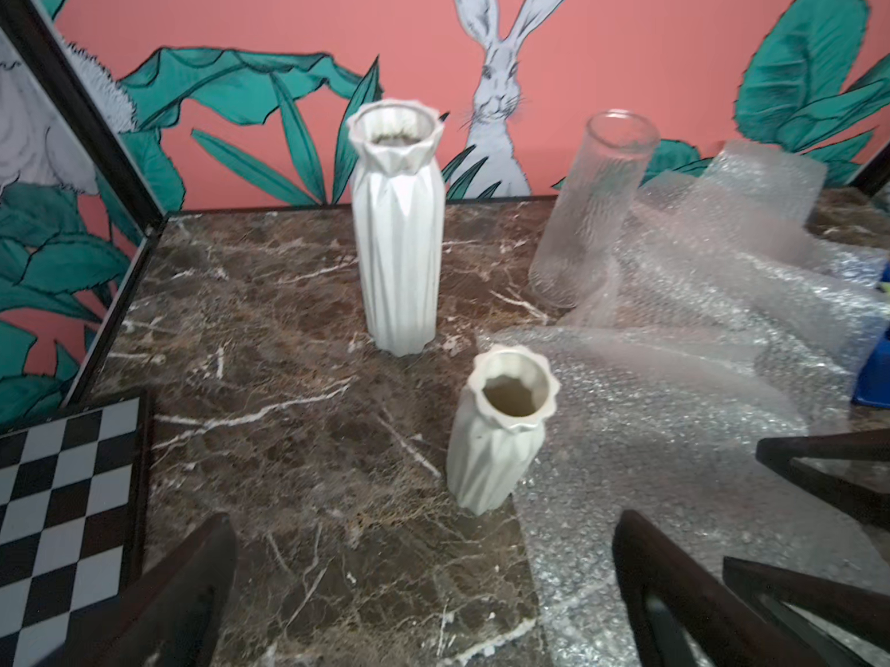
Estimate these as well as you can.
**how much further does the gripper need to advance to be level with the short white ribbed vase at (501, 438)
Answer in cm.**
11.1 cm

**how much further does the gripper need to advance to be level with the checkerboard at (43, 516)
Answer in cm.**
15.2 cm

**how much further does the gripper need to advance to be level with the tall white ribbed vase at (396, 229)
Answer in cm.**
23.6 cm

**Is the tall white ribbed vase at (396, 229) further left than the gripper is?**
yes

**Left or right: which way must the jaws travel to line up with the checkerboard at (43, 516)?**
left

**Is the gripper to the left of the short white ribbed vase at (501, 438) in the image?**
yes

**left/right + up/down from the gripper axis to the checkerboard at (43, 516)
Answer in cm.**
31.5 cm left; 19.8 cm down

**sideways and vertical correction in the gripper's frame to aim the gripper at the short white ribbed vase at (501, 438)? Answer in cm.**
4.7 cm right; 7.8 cm down

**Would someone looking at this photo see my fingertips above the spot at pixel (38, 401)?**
no

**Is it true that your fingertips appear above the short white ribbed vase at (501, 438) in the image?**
no

